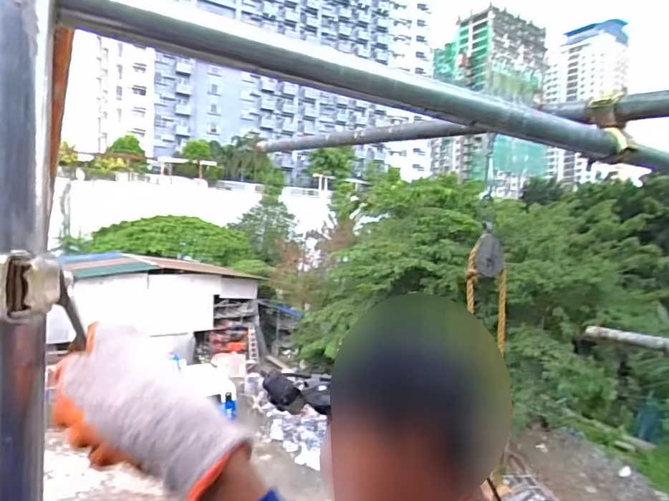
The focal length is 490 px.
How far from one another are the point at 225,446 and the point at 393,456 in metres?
0.401

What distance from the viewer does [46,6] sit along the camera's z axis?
35.2 centimetres

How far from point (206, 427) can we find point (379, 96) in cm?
45.4

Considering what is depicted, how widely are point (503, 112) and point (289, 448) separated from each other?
1.810 feet

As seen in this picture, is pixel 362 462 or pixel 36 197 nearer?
pixel 36 197

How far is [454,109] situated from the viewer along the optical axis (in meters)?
0.663

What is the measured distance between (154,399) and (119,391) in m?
0.022

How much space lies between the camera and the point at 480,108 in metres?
0.673

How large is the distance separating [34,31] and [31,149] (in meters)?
0.083

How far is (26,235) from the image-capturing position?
0.343m

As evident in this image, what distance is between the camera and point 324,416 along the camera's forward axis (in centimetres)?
64.6

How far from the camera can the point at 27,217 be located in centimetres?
34.5

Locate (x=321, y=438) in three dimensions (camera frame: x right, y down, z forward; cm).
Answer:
(-1.7, 24.8, 64.1)

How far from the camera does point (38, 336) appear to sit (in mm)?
356

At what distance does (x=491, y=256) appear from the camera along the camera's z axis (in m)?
1.089

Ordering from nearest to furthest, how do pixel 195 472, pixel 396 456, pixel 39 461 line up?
pixel 195 472 → pixel 39 461 → pixel 396 456

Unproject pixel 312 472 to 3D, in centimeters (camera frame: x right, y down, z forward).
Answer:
(-2.9, 29.0, 63.4)

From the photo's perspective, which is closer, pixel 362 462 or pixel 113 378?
pixel 113 378

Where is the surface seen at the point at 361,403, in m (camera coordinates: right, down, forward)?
(0.035, 0.201, 0.638)

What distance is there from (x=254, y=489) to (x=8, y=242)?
9.28 inches

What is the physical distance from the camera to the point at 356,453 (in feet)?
2.054

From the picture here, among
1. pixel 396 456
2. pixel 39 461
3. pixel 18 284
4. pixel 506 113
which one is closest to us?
pixel 18 284

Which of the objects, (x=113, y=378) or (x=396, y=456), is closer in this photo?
(x=113, y=378)
